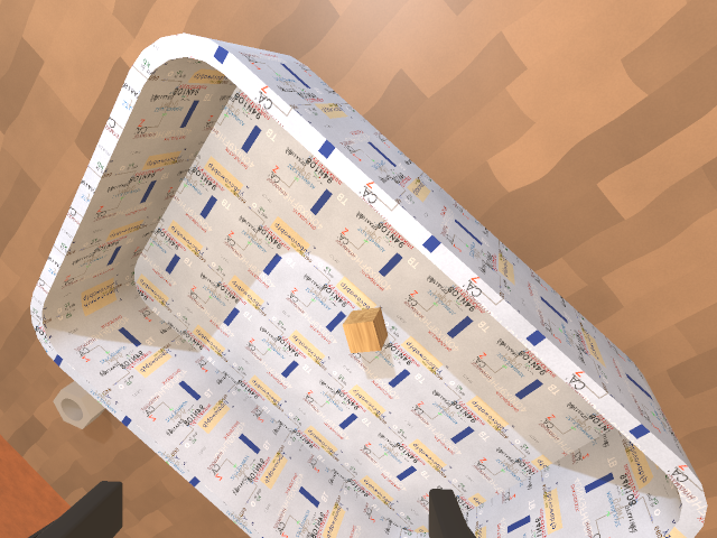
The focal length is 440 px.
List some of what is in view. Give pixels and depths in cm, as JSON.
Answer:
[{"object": "cube", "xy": [365, 330], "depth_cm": 23.7}, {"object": "bin", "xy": [258, 294], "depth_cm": 27.0}, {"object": "nut", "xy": [73, 409], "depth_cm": 35.1}]

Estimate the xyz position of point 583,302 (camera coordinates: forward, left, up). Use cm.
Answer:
(22.0, -11.1, -1.6)

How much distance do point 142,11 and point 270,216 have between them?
126 mm

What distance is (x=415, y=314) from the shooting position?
0.804ft

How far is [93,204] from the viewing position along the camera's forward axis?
7.86 inches

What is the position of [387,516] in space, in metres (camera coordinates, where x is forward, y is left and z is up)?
(0.304, -0.020, -0.170)

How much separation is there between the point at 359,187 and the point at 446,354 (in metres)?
0.128

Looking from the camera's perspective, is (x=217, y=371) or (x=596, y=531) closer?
(x=596, y=531)

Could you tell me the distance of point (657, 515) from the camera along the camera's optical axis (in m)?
0.181

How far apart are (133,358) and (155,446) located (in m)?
0.056

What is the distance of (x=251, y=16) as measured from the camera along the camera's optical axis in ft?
0.713

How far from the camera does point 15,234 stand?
0.316m

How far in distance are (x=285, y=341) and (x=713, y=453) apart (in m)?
0.237

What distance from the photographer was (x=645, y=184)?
0.642 ft

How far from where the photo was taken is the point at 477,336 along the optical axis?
0.239 meters

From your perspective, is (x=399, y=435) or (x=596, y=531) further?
(x=399, y=435)

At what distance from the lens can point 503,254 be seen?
20.5 centimetres
